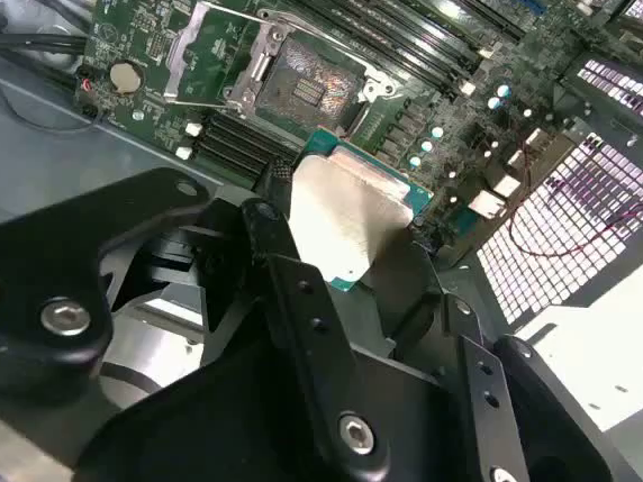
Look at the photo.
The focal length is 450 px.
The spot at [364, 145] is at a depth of 32.7 cm.
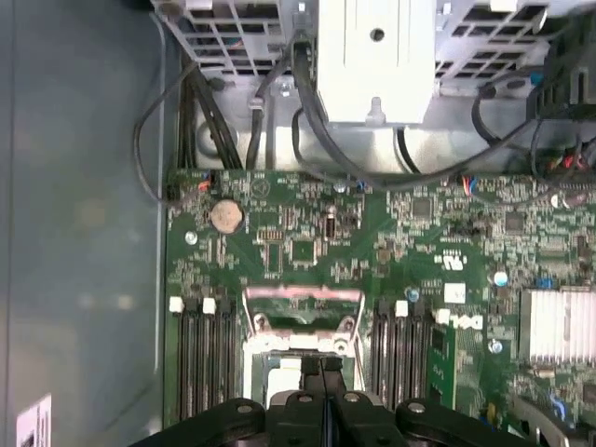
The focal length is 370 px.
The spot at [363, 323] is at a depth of 23.4 cm.
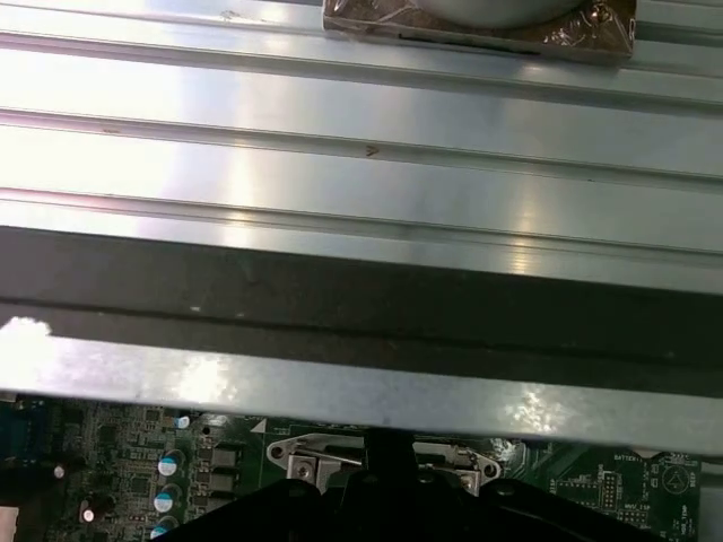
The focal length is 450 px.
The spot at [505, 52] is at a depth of 23.5 cm.
